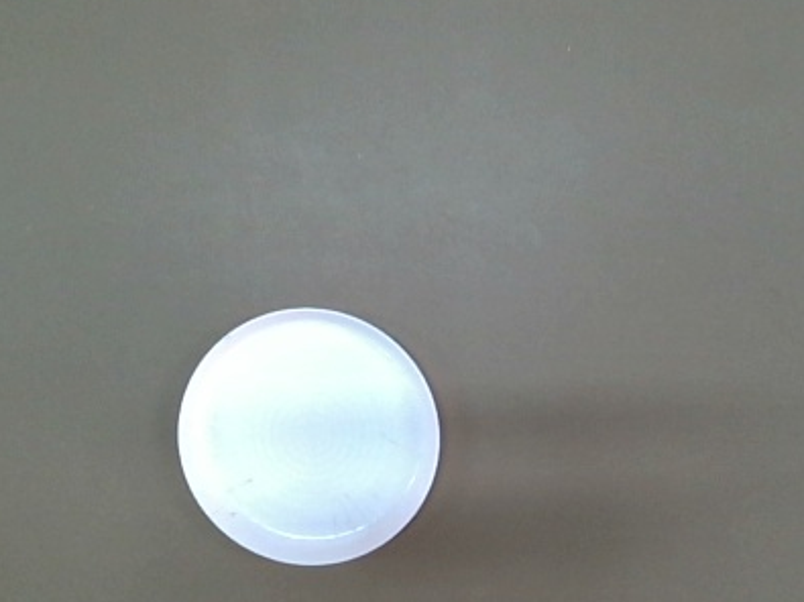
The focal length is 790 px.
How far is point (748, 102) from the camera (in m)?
0.54
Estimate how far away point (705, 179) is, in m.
0.55
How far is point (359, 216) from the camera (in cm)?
55.3
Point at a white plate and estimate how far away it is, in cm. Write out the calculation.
Location: (306, 422)
Endpoints: (180, 437), (438, 437)
Apparent span = 438 - 180 = 258 px
Real span ~ 18.4 cm
Depth = focal length * real span / apparent span = 790 * 18.4 / 258 = 56.3 cm
